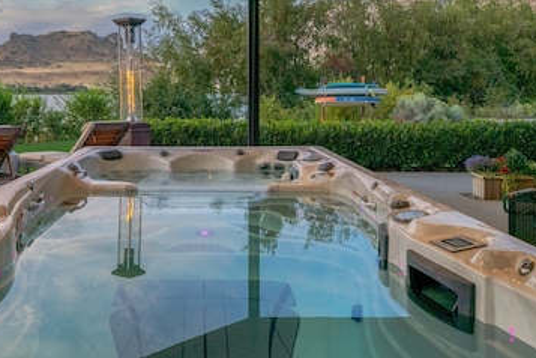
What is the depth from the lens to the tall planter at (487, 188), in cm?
535.2
